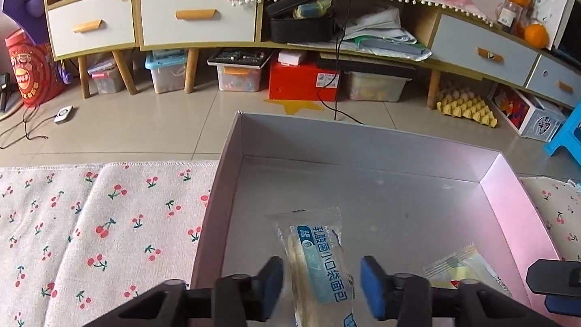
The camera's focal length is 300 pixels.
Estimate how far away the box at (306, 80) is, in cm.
93.9
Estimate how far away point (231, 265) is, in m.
0.178
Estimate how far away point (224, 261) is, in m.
0.178
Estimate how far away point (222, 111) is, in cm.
86.0
